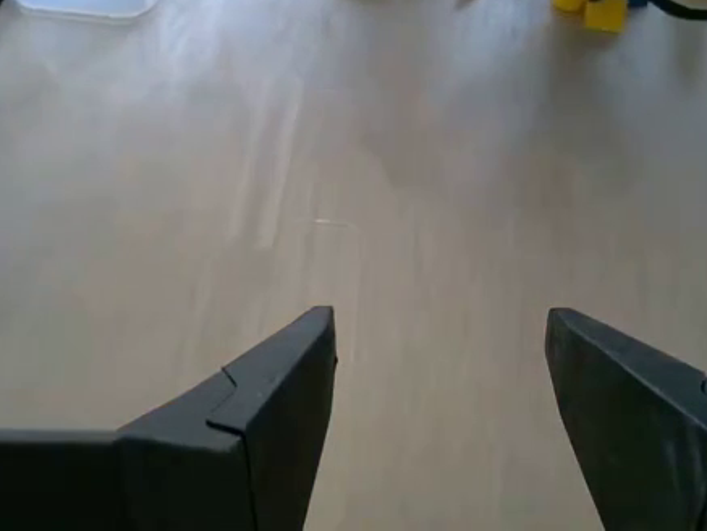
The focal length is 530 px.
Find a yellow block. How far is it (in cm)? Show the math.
Position in the image: (607, 10)
Endpoints: (584, 13), (625, 13)
Size in the image = 625 - 584 = 41 px
Actual size ≈ 3.3 cm
Distance from the camera = focal length * actual size / size in the image = 530 * 3.3 / 41 = 42.7 cm
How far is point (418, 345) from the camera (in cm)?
30.1
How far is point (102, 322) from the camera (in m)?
0.30
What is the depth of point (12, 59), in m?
0.41
